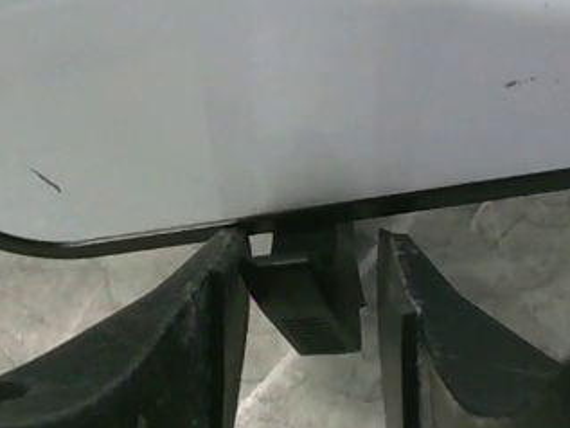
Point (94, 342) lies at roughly 92 mm from the camera.
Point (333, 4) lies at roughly 100 mm from the camera.
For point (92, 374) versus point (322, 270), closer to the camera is point (92, 374).
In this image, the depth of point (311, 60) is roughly 109 mm.
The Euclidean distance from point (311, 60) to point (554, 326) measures 83 mm.
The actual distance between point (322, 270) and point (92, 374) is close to 64 mm.
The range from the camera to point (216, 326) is 120 mm.
